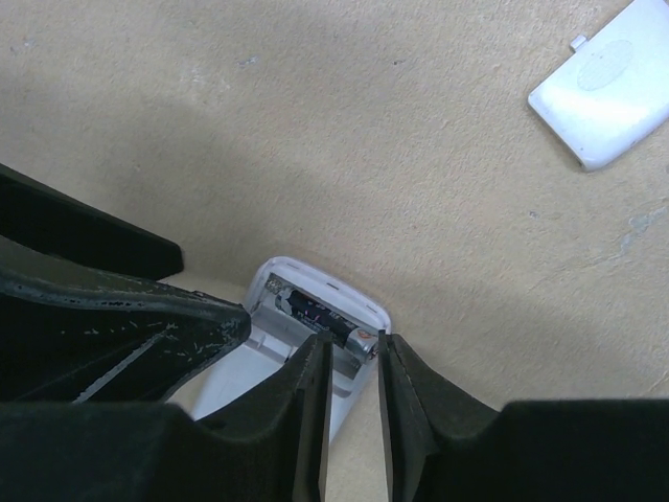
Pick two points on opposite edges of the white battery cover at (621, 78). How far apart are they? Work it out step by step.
Actual size: about 3.8 cm
Edge pixels: (583, 35), (661, 123)
Size in pixels = sqrt((661 - 583)^2 + (123 - 35)^2) = 118 px
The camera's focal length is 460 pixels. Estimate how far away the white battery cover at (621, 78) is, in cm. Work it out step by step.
Distance = focal length * actual size / size in pixels = 460 * 3.8 / 118 = 14.8 cm
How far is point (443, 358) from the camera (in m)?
0.175
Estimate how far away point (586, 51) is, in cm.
14.6
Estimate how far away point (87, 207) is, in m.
0.146
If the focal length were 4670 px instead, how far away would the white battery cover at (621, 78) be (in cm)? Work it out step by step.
Distance = focal length * actual size / size in pixels = 4670 * 3.8 / 118 = 150.4 cm
